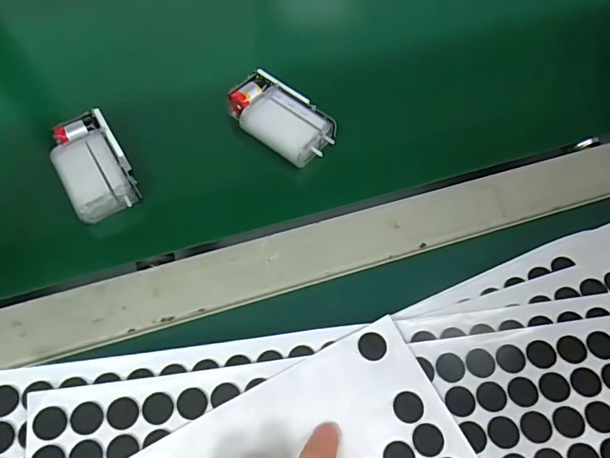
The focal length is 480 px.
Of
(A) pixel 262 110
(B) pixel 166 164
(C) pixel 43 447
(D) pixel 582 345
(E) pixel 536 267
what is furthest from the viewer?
(B) pixel 166 164

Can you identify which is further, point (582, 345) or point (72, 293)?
point (72, 293)

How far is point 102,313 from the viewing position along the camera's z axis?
282mm

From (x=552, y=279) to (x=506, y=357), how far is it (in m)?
0.061

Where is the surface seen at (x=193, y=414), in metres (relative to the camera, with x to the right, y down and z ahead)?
(-0.055, 0.091, 0.233)

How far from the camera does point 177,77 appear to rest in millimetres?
832

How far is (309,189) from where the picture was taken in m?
0.905

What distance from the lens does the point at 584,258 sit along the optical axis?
0.961 ft

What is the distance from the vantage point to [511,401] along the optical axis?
24.6 cm

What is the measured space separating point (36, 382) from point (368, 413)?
0.167 meters

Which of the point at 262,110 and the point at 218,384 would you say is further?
the point at 262,110

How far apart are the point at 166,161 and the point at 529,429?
0.760 m

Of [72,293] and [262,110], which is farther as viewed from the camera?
[262,110]

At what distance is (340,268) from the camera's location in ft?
1.006

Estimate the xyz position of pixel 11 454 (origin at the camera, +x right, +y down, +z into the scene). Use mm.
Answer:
(-138, 106, 222)

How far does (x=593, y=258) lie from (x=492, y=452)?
0.137 metres

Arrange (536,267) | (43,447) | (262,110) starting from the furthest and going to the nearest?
1. (262,110)
2. (536,267)
3. (43,447)

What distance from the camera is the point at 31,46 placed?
644mm

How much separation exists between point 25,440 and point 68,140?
0.192 m

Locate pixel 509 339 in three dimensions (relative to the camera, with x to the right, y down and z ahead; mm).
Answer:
(110, 60, 261)

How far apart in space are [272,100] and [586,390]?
0.261 m

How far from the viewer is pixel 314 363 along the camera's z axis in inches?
9.69

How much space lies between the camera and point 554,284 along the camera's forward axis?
0.930ft
